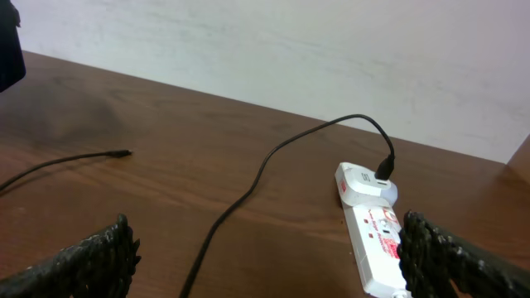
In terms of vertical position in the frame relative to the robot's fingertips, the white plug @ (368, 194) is further up.
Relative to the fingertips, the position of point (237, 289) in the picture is lower.
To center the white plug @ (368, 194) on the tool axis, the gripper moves 133 mm to the right and 123 mm down.
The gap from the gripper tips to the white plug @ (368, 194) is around 279 mm.
